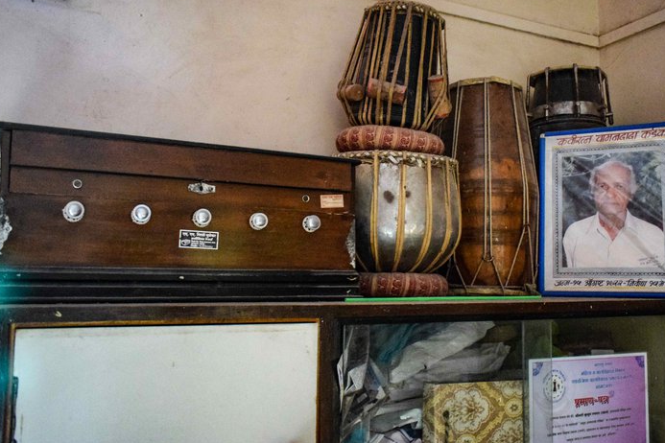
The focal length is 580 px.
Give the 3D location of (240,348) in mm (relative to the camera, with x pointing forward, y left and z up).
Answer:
(1073, 167, -231)

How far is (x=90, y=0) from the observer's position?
5.38 feet

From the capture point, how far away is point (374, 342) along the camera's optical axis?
132cm

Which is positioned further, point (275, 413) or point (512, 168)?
point (512, 168)

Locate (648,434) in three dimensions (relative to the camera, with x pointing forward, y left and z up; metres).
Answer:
(1.53, -0.84, -0.57)

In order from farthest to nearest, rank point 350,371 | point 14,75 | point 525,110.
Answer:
1. point 525,110
2. point 14,75
3. point 350,371

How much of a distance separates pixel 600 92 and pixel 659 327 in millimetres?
810

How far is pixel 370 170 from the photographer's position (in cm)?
145

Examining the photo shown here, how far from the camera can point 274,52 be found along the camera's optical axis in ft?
6.02

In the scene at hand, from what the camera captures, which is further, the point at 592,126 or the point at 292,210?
the point at 592,126

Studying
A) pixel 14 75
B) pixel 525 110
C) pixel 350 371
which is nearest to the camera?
pixel 350 371

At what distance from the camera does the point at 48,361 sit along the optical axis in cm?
95

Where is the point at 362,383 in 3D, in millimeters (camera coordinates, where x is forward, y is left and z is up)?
(1269, -65, -351)

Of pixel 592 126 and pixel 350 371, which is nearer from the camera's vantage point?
pixel 350 371

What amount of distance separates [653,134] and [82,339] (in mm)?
1564

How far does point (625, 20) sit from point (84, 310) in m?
2.23

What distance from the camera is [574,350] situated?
1524mm

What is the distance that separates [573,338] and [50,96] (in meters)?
1.54

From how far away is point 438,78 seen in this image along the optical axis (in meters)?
1.57

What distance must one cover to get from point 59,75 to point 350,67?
79cm

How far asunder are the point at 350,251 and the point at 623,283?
2.81 ft

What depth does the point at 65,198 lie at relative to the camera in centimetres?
103

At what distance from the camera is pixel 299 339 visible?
44.1 inches
